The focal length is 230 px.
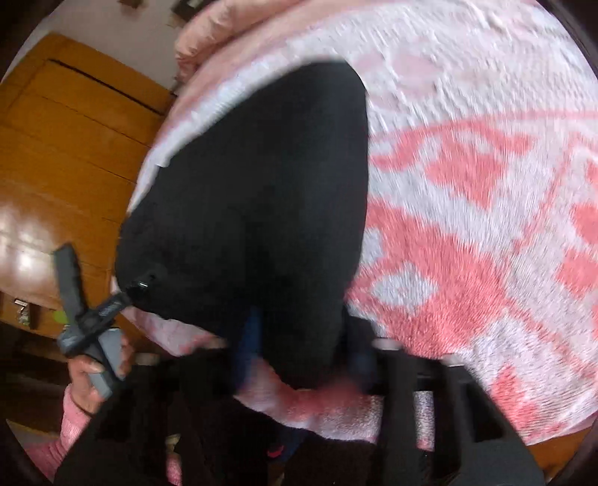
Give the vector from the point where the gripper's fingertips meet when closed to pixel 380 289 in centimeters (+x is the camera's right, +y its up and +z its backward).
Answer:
(4.6, 1.1, 0.0)

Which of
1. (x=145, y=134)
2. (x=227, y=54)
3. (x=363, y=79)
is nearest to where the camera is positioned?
(x=363, y=79)

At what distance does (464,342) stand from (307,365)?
8.6 cm

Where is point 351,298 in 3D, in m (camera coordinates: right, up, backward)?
(0.031, -0.032, -0.137)

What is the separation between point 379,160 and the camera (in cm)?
15.5

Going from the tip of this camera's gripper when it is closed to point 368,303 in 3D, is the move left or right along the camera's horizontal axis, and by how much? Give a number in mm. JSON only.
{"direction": "right", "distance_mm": 39}

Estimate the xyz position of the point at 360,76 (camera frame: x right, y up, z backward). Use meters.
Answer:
(0.068, 0.189, -0.201)

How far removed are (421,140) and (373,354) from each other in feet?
0.481

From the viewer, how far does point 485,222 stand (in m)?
0.104

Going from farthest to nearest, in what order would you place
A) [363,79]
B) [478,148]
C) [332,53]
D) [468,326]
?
1. [332,53]
2. [363,79]
3. [478,148]
4. [468,326]

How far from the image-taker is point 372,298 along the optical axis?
13.0 cm

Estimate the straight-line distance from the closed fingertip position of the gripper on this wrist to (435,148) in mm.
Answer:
141

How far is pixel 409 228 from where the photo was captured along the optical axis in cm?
13.0

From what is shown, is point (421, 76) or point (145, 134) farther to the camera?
point (145, 134)

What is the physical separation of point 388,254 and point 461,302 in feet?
0.174

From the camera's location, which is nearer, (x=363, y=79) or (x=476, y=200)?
(x=476, y=200)

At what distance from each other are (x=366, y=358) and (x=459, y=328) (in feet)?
0.213

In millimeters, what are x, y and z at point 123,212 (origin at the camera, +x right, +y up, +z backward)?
(-1486, 281, -1523)

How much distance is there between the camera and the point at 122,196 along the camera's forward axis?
1.524 m

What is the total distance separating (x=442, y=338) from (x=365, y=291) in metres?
0.055

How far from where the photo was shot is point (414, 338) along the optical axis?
4.28 inches

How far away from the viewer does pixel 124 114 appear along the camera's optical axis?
1.465m

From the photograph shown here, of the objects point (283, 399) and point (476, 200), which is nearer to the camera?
point (476, 200)

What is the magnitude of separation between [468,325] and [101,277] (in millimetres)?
2102

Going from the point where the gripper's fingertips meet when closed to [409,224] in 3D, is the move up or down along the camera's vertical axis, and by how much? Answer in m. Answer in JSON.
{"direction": "up", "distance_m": 0.049}

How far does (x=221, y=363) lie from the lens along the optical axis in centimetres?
7.4

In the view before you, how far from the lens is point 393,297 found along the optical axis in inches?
4.83
